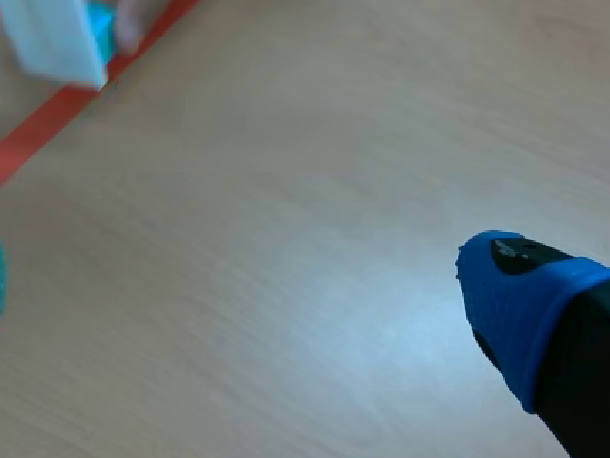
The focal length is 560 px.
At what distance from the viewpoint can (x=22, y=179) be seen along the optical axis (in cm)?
30.3

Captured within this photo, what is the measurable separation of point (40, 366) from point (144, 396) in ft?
0.173

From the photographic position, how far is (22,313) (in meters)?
0.274

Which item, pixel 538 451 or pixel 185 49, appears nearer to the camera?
pixel 538 451

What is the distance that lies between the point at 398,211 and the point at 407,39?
0.140 metres

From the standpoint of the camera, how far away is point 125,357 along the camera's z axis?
0.275 metres

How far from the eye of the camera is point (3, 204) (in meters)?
0.296

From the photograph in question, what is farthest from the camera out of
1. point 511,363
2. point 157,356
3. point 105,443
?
point 157,356

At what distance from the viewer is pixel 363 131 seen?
36.0cm

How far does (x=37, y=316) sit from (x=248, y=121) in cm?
16.6

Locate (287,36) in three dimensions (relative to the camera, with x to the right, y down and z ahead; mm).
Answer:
(-12, -132, 382)

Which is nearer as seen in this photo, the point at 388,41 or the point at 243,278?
the point at 243,278

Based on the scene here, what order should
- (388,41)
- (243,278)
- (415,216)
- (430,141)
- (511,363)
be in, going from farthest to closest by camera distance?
(388,41)
(430,141)
(415,216)
(243,278)
(511,363)

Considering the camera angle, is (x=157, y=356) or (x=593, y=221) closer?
(x=157, y=356)

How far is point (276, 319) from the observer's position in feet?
0.977

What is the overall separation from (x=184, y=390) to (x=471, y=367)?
0.155 m

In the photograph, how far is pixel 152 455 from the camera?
0.848 feet

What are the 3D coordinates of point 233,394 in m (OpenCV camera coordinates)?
(-0.036, 0.083, 0.277)

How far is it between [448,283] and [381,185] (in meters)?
0.071

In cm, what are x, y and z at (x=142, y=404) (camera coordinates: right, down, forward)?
(-7.9, 8.6, 26.7)

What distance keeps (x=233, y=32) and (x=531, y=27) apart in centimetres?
22.8

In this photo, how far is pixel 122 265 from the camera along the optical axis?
11.57 inches

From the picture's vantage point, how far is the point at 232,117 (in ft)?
1.136
